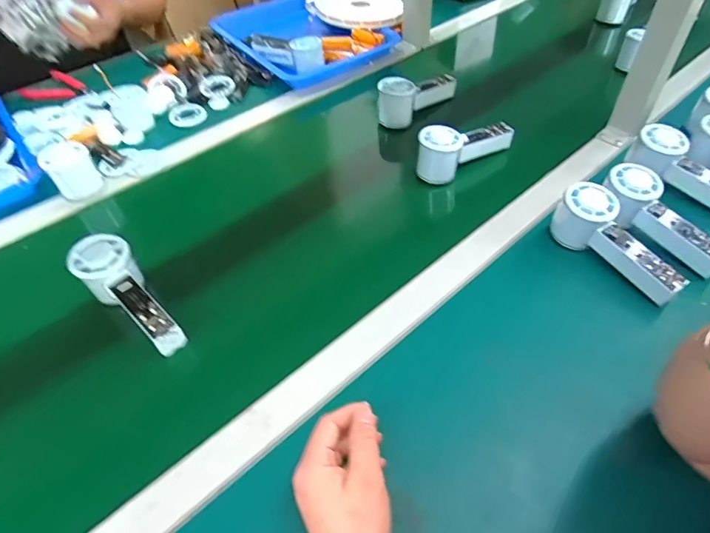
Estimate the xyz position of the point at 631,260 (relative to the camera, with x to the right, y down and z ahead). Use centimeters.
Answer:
(29.8, -0.7, 47.5)

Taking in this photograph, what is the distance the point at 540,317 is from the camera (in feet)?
1.592

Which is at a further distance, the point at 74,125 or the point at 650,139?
the point at 74,125

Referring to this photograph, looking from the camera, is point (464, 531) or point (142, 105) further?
point (142, 105)

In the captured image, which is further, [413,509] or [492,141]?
[492,141]

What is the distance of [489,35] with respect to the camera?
43.14 inches

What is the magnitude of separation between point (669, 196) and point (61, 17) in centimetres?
103.0

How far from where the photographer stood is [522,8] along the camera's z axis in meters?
1.092

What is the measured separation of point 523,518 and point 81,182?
655 mm

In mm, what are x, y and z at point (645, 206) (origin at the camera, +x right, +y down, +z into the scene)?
(332, -68, 503)

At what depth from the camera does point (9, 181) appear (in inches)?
25.62

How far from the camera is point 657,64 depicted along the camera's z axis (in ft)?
4.069

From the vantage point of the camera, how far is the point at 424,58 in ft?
3.863

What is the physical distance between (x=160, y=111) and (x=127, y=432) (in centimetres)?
50.3

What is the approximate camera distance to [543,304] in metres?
0.495

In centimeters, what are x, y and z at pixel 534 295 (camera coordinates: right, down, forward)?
(20.3, 3.3, 50.1)

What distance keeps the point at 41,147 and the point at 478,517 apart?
76.6cm

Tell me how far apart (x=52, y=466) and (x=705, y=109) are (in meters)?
1.021

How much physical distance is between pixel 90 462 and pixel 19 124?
0.536m

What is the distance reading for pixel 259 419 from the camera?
41.3 centimetres

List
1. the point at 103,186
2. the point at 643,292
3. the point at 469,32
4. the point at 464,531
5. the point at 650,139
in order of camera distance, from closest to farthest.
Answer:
the point at 464,531 → the point at 643,292 → the point at 650,139 → the point at 103,186 → the point at 469,32

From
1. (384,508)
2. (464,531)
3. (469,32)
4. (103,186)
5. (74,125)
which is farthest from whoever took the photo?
(469,32)

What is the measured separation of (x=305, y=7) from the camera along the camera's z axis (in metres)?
0.982
